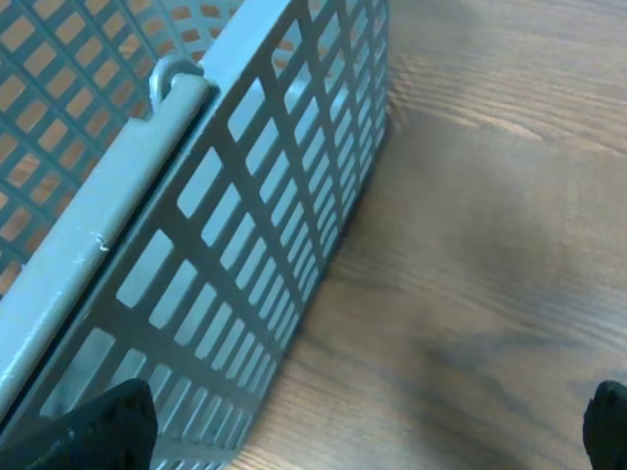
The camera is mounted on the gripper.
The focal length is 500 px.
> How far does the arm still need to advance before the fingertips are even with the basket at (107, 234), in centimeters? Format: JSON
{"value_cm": 3.5}
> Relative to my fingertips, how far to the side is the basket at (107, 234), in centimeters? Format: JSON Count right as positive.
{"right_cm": -6.1}
